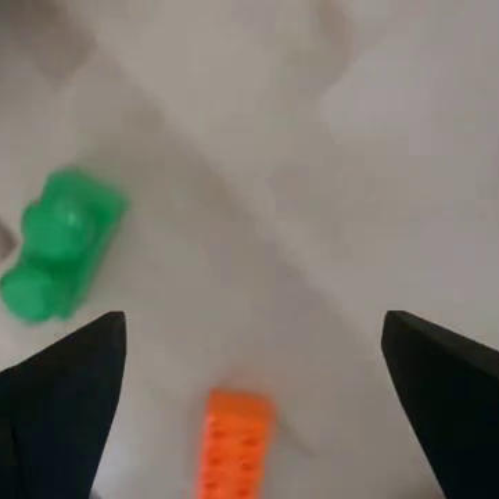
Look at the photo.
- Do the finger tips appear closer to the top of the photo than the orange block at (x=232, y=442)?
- Yes.
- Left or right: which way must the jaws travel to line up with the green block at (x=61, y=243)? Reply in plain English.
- To line up with the green block at (x=61, y=243), the gripper must shift left.
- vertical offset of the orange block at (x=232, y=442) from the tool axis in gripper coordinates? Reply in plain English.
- The TCP, moving up or down in the gripper's own frame to center on the orange block at (x=232, y=442), needs to go 118 millimeters down.
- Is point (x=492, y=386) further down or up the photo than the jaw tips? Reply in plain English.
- In the photo, point (x=492, y=386) appears further down.
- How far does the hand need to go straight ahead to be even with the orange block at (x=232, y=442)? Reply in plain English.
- The forward distance from the fingertips along the approach axis to the orange block at (x=232, y=442) is 86 millimeters.
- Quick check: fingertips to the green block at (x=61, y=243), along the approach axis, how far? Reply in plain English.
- The green block at (x=61, y=243) lies ahead of the gripper tips, along the gripper axis, by 80 millimeters.
